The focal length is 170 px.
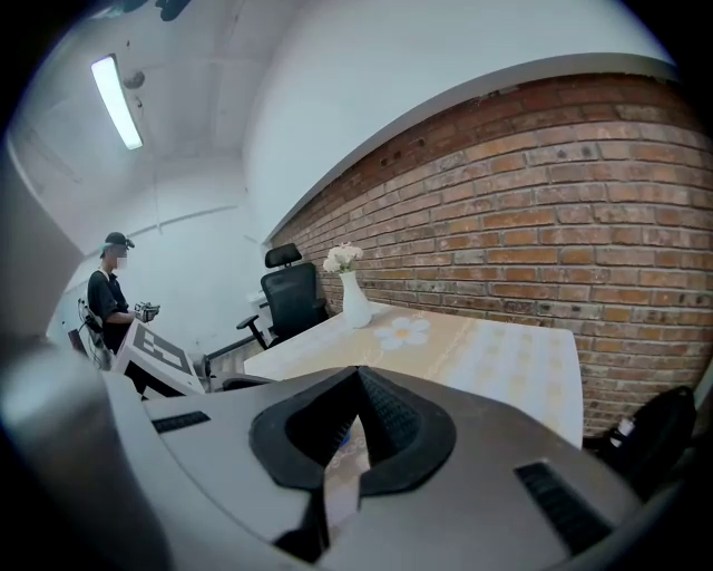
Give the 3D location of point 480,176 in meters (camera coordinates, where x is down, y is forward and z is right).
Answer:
(-0.352, 0.423, 0.404)

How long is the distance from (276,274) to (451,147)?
59.94 inches

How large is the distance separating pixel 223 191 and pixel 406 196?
2.937 meters

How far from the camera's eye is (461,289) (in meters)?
0.605

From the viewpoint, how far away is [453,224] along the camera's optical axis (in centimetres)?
55.2

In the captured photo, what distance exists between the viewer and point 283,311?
4.674ft

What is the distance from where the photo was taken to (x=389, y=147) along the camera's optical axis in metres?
0.617

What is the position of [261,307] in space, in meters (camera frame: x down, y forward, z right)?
(0.269, 1.794, -1.118)

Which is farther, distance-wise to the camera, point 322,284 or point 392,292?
point 322,284

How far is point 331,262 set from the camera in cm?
55.8

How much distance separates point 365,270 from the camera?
39.67 inches

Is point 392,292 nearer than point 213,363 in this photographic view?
Yes

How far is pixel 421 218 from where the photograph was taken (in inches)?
25.19

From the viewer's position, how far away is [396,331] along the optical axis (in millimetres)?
514

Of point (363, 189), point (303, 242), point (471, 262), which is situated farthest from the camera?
point (303, 242)

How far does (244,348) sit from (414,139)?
3.091 metres

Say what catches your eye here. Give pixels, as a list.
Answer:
- person (111, 300)

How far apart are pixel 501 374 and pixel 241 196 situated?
3.338 m
